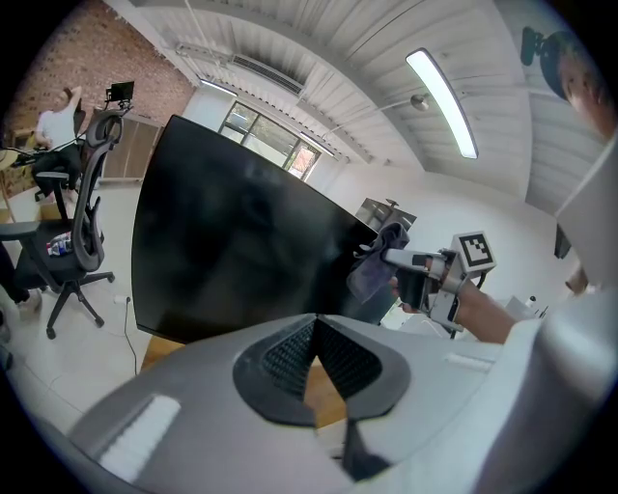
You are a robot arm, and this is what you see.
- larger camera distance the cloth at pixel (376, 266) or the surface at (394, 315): surface at (394, 315)
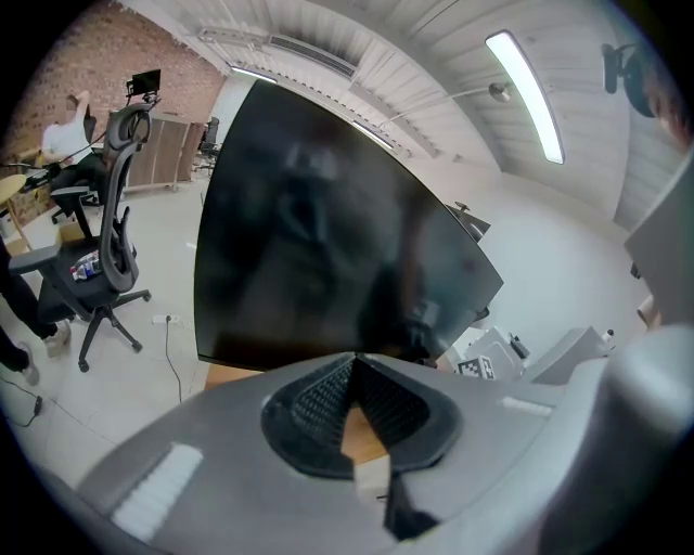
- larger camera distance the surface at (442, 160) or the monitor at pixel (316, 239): surface at (442, 160)
